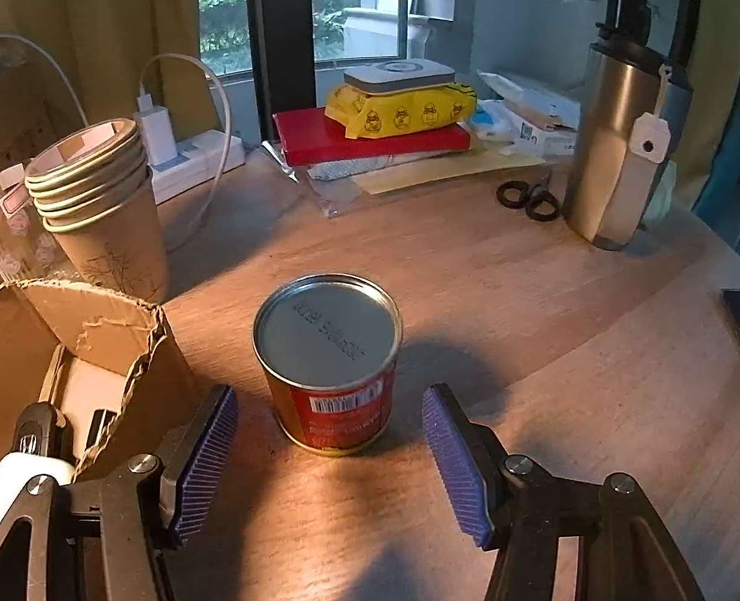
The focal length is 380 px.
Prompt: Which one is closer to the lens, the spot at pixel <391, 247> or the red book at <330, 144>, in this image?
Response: The spot at pixel <391, 247>

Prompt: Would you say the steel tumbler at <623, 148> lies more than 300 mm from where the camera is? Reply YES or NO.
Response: NO

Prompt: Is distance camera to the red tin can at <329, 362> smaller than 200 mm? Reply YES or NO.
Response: YES

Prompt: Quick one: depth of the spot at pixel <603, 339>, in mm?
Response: 210 mm

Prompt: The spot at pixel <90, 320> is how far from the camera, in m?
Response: 0.147 m

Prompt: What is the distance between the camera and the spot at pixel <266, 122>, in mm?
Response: 471 mm

